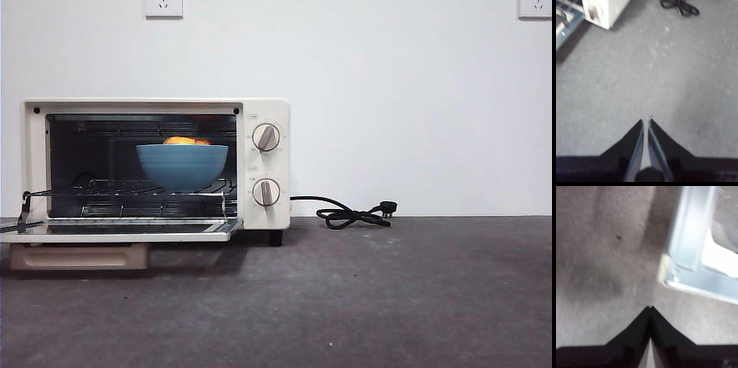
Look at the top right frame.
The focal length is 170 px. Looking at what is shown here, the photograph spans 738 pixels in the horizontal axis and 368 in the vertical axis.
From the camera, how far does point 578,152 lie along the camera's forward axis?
1.148 feet

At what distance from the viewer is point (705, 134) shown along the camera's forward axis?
0.413 meters

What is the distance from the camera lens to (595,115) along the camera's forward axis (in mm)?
383

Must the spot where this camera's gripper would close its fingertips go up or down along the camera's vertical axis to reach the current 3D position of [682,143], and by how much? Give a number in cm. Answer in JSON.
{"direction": "down", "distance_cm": 9.5}

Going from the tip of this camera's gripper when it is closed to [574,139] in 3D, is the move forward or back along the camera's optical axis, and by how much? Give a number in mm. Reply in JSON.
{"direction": "forward", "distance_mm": 223}

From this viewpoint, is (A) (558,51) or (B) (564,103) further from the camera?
(A) (558,51)

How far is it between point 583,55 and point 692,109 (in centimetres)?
30.4

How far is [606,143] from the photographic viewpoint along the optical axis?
36.6cm

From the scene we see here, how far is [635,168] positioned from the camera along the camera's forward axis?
8.8 centimetres

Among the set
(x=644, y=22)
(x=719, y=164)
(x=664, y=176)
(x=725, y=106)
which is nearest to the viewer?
(x=719, y=164)

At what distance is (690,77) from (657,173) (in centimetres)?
40.0

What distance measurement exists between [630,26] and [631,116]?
26.2 cm

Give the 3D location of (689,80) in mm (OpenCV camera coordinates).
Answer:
(115, -28, 459)

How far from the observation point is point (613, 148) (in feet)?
0.281

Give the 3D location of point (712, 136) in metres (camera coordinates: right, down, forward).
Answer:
(0.158, 0.110, 0.415)

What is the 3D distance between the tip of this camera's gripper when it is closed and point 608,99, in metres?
0.283

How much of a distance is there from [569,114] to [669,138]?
0.330 metres

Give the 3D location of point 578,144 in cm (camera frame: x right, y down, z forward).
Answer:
(-14.1, 11.0, 35.5)

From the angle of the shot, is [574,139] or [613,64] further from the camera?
[613,64]

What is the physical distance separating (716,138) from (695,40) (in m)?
0.283

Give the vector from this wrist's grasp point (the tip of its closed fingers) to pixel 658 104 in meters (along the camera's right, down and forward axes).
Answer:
(0.027, 0.009, 0.285)

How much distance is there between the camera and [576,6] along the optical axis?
1.389ft

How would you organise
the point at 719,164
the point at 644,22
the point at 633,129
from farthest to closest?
the point at 644,22
the point at 633,129
the point at 719,164

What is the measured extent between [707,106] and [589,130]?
0.951 feet

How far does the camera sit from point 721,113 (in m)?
0.442

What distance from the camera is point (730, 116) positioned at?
443 millimetres

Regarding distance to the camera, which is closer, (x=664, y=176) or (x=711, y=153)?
(x=664, y=176)
